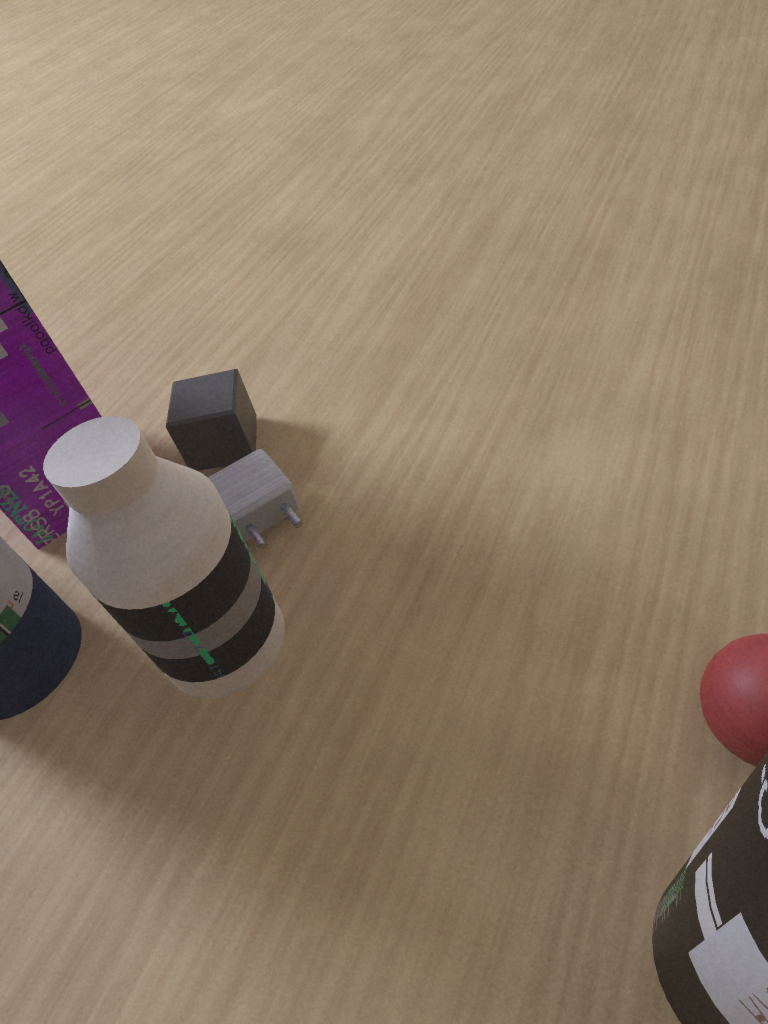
[request] What's the depth to the bottle near (164,559)?
[reply] I'd say 21.1 cm.
[request] I need to know which is nearer the camera, the point at (239,669) or the charger near (257,495).
[reply] The point at (239,669) is in front.
[request] Between the bottle near (164,559) and the cube near (212,420), what's the distance?
[reply] Best guess: 13.8 cm.
[request] Give me the depth of the cube near (212,420).
[reply] The camera is 33.4 cm from the cube near (212,420).
[request] Does the gap between the lens and the point at (1,357) exceed 10 cm? Write 1 for yes and 0 for no.
[reply] 1
